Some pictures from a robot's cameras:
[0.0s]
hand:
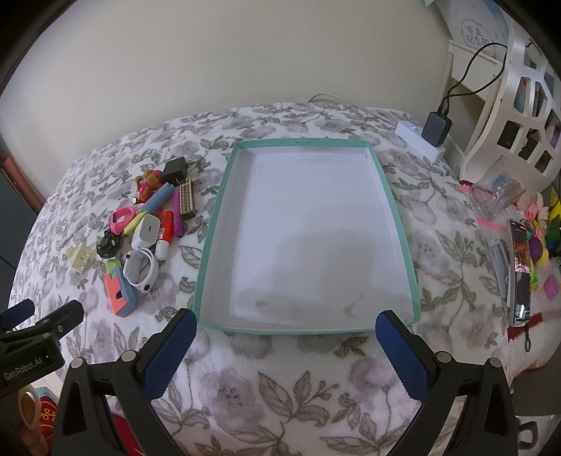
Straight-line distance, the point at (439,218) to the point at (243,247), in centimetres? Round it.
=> 25
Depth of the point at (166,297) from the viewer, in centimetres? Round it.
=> 22
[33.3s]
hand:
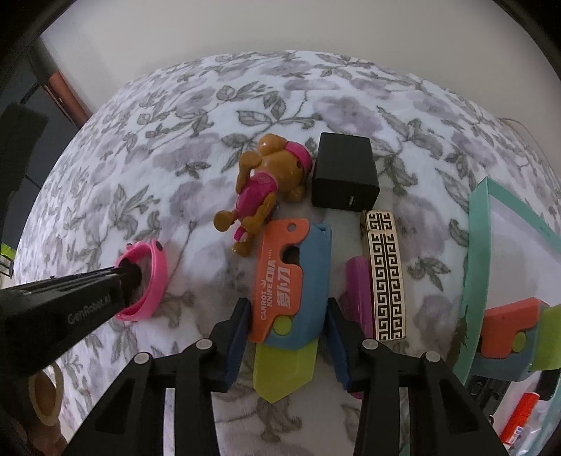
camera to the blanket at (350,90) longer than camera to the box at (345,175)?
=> Yes
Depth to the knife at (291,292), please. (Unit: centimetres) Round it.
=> 11
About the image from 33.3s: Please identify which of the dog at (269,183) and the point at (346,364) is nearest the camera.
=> point at (346,364)
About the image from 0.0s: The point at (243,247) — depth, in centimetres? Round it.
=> 23
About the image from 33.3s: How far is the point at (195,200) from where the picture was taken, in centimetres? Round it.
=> 16
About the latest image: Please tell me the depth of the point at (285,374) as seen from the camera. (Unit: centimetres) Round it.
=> 10
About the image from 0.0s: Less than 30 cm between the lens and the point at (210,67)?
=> No
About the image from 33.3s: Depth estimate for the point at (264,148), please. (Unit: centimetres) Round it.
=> 13
